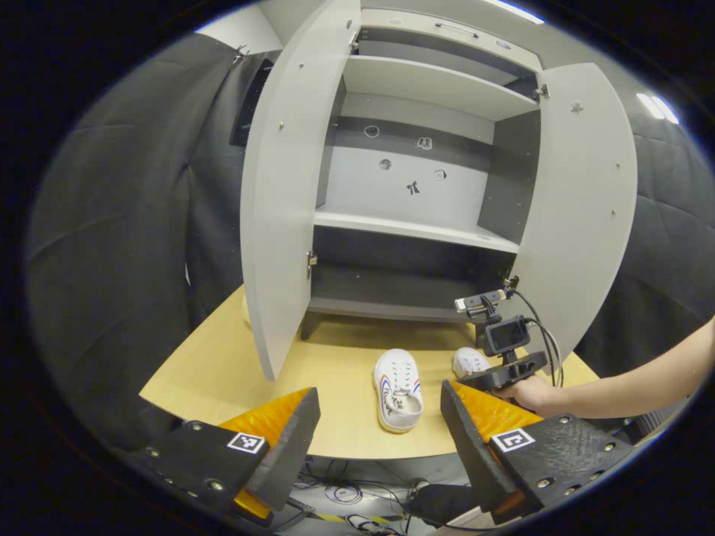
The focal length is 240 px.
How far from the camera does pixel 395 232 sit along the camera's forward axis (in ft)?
1.429

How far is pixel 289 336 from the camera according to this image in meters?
0.340

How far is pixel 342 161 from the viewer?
0.605m

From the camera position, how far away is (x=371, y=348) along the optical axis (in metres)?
0.561

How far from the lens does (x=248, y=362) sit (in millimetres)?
454

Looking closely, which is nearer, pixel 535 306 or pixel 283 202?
pixel 283 202

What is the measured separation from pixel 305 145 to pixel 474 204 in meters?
0.559

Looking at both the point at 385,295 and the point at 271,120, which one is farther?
the point at 385,295

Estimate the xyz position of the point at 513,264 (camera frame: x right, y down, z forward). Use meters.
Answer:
(0.370, -0.010, 0.478)

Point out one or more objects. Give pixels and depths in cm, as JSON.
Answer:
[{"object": "open shoe cabinet", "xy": [416, 216], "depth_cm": 66.6}, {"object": "tabletop", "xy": [207, 371], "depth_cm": 39.8}]

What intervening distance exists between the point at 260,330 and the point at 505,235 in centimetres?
58.3

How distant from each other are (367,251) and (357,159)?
1.020 ft

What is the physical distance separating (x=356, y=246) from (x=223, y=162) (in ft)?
1.938

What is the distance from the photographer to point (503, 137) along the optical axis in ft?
1.612

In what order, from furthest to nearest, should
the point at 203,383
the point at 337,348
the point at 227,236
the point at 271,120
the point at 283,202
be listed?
the point at 227,236, the point at 337,348, the point at 203,383, the point at 283,202, the point at 271,120

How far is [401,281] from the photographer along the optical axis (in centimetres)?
65.9

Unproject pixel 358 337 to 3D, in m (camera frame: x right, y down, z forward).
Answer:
(0.001, 0.205, 0.591)

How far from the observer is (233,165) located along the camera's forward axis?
26.66 inches
